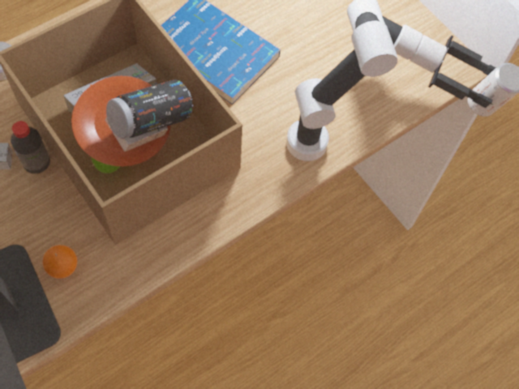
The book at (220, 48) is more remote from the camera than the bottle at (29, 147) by 0.2 meters.
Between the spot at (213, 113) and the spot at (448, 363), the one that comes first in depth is the spot at (213, 113).
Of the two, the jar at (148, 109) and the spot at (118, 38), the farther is the spot at (118, 38).
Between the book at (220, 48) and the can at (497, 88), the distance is 0.6 meters.
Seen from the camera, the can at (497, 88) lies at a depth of 1.4 meters.
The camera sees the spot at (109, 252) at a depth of 1.4 meters.
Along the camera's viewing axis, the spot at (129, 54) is 1.6 meters out.
